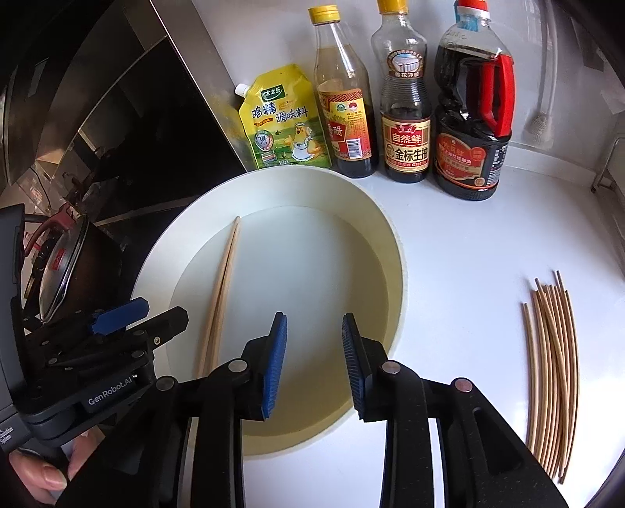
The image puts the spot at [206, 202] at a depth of 276 millimeters.
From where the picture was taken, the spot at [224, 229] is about 307 millimeters away.
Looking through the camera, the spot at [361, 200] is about 211 millimeters away.
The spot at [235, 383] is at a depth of 69 millimeters.
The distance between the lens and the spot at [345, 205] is 241 millimeters.
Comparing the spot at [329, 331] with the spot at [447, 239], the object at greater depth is the spot at [447, 239].
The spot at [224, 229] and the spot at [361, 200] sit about 190 millimeters from each other.
